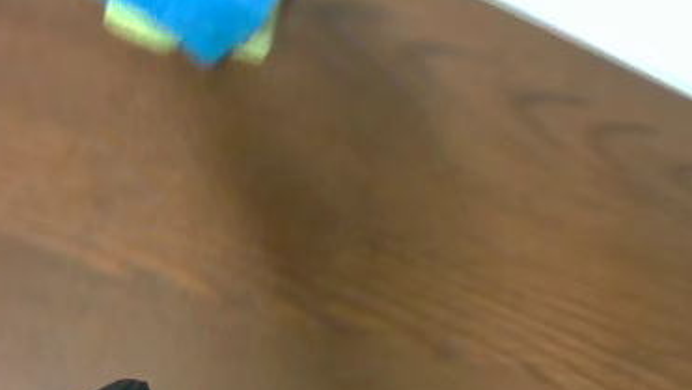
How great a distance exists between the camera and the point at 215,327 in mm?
416

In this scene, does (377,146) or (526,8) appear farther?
(526,8)

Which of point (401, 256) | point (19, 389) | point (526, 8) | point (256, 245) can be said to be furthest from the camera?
point (526, 8)

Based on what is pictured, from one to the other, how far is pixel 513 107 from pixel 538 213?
0.105 metres

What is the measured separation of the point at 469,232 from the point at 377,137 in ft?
0.359

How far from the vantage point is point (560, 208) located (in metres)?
0.536

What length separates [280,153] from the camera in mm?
470

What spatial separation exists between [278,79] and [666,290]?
0.406 metres

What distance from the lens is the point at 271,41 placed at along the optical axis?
1.624 feet

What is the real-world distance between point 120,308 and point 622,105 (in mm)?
502

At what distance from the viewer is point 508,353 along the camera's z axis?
0.473m

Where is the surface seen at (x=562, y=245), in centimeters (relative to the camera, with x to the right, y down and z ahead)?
(19.5, 4.5, 52.4)

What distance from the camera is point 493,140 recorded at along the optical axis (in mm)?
536

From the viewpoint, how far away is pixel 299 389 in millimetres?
419

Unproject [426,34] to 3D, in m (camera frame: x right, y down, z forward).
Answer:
(0.075, -0.147, 0.551)

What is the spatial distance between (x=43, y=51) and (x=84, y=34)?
0.029 m

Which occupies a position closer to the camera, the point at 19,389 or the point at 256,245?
the point at 19,389

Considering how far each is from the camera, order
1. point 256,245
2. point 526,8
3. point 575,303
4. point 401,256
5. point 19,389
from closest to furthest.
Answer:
1. point 19,389
2. point 256,245
3. point 401,256
4. point 575,303
5. point 526,8

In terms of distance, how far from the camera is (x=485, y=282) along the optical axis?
19.20 inches

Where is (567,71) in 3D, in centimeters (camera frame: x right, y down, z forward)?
(22.6, -12.6, 59.3)

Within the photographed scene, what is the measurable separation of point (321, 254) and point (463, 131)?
174 millimetres

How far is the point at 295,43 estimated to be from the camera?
504 millimetres

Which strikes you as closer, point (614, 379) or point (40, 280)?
point (40, 280)
